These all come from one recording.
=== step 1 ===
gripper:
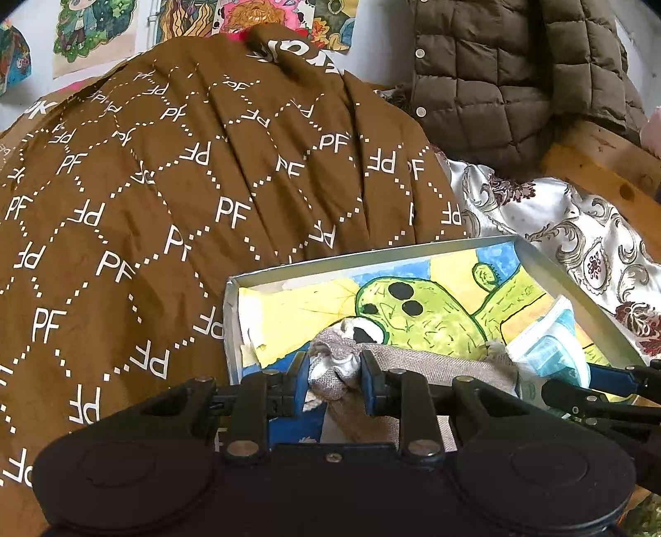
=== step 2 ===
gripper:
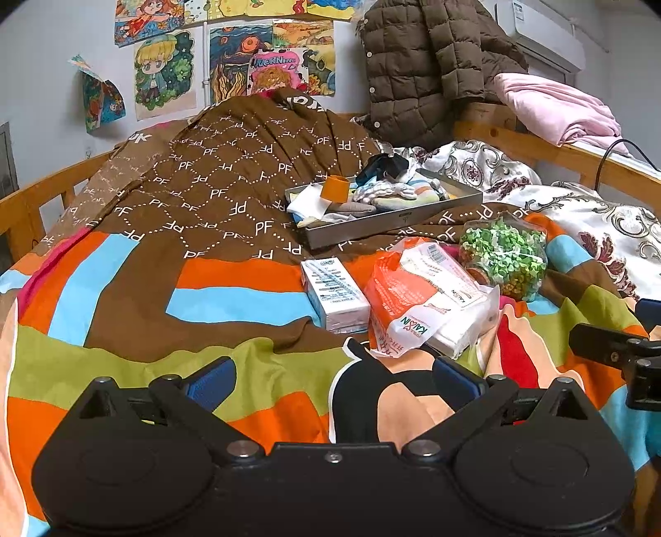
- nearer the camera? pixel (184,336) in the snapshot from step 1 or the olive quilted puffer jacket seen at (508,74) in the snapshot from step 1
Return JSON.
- {"answer": "pixel (184,336) in the snapshot from step 1"}
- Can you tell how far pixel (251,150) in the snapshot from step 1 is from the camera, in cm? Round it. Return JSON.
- {"answer_cm": 29}
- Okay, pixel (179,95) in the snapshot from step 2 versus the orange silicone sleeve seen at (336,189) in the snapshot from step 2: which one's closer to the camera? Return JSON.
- {"answer": "orange silicone sleeve seen at (336,189) in the snapshot from step 2"}
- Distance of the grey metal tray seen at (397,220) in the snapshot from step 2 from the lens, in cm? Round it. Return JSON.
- {"answer_cm": 52}
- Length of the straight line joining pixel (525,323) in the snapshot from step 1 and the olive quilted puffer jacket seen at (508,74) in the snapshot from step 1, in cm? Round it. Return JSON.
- {"answer_cm": 48}
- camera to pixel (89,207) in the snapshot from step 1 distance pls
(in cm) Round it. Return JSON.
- {"answer_cm": 20}
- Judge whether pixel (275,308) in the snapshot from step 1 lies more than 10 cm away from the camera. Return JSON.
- {"answer": true}
